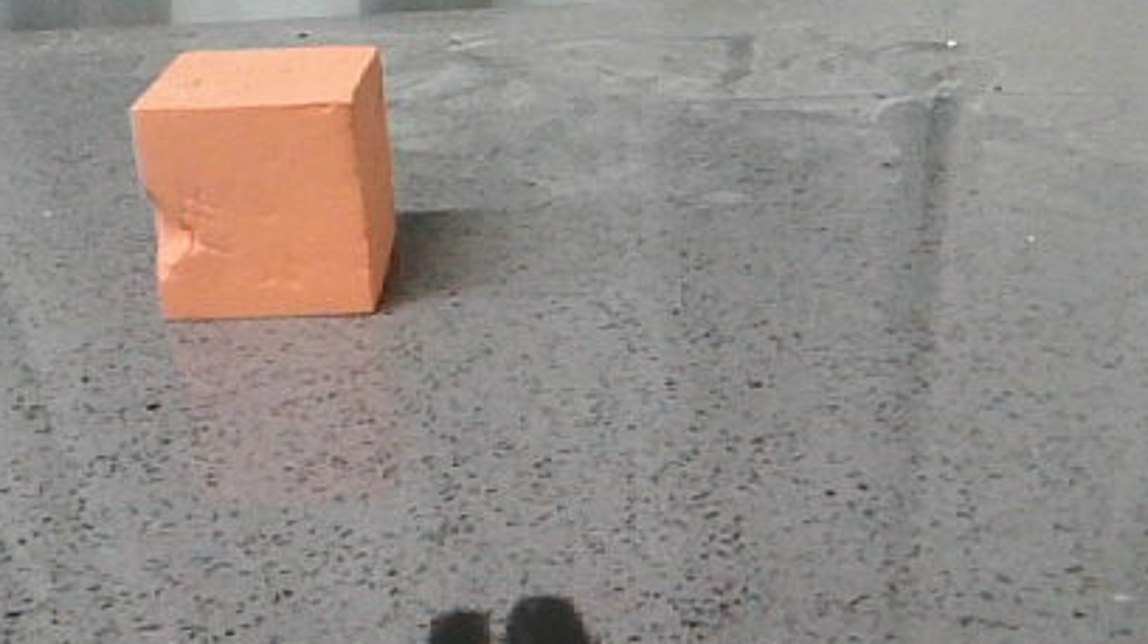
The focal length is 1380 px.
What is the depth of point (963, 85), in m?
0.551
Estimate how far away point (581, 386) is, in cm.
34.2
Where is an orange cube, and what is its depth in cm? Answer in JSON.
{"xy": [265, 170], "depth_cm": 37.0}
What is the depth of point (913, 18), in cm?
64.9
